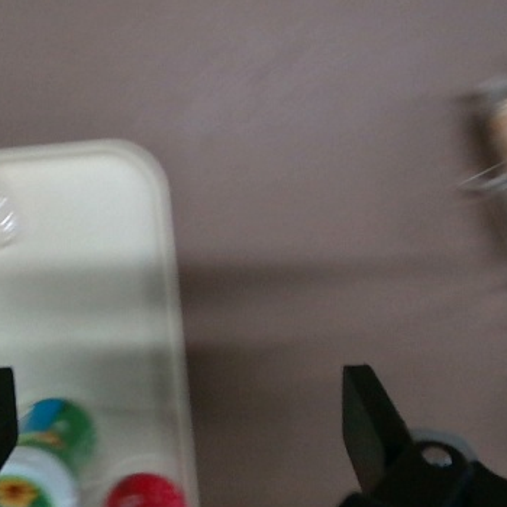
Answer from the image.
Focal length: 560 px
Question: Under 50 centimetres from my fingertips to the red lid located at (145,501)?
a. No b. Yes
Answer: b

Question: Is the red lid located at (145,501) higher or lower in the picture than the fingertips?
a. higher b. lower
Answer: b

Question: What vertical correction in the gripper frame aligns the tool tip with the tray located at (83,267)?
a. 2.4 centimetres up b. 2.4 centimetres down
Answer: b

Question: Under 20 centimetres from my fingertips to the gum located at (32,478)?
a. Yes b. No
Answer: a

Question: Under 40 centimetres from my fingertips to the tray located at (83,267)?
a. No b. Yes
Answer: b

